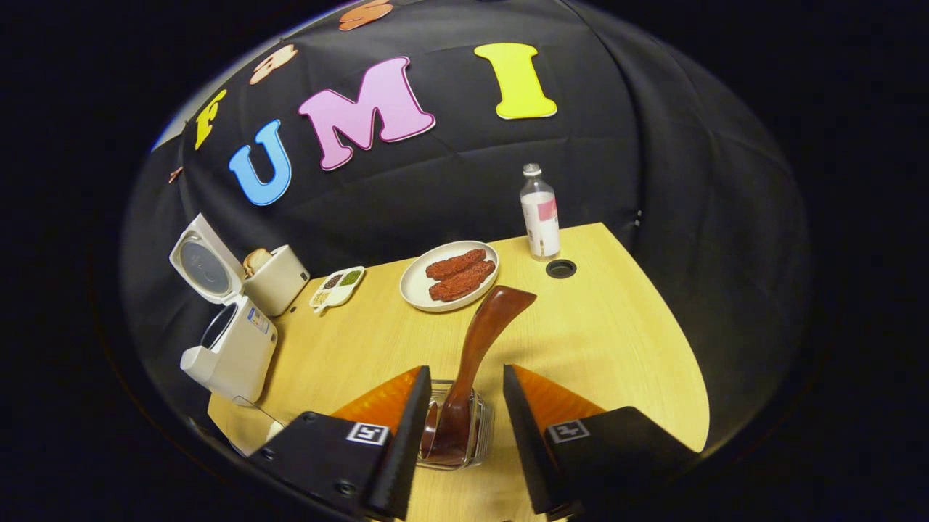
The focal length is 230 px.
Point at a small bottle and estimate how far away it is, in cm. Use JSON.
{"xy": [537, 194], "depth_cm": 34.3}
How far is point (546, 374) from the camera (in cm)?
23.2
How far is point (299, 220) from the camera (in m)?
0.629
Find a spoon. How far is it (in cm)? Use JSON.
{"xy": [498, 312], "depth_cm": 15.4}
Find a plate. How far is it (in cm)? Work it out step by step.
Location: (417, 281)
Edge pixels: (401, 295), (498, 258)
Size in pixels = sqrt((498 - 401)^2 + (295 - 258)^2) = 104 px
True size: about 20.6 cm
Depth = focal length * true size / size in pixels = 230 * 20.6 / 104 = 45.6 cm
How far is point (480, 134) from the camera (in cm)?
48.2
